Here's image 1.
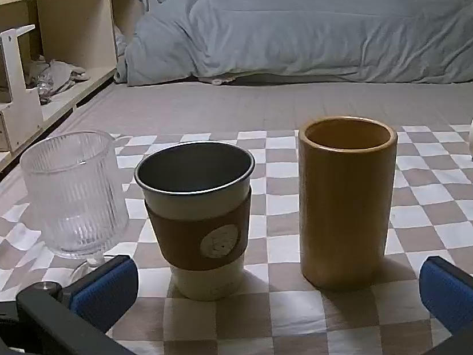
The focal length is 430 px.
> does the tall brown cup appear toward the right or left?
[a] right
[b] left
[a] right
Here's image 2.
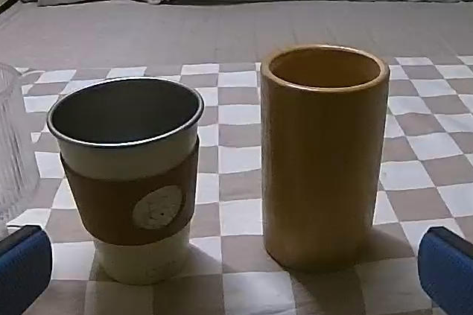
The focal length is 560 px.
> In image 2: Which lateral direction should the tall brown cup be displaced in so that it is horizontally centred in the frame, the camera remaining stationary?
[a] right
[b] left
[b] left
